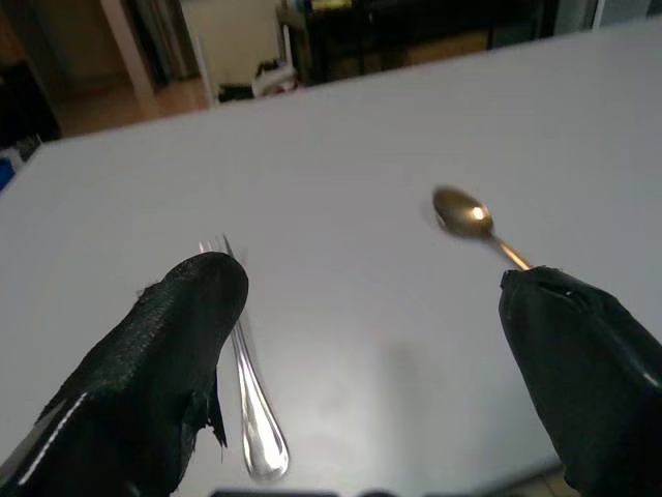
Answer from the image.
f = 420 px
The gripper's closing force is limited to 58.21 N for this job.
What's the depth to the silver fork @ column 243, row 373? Around 232mm.
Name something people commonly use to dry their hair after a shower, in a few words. A towel
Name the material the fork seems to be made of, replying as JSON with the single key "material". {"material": "metal"}
what depth is the surface at column 275, row 343 at Around 249mm.
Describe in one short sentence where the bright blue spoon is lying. The spoon is not blue but gold-coloured, and it lies on the right side of the table.
How much further from the lens than the surface at column 530, row 262 is the surface at column 252, row 258? Around 47mm.
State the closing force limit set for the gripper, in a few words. 58.21 N
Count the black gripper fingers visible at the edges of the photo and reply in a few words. Two gripper fingers
For the surface at column 416, row 461 and the surface at column 316, row 297, which is farther from the camera? The surface at column 316, row 297.
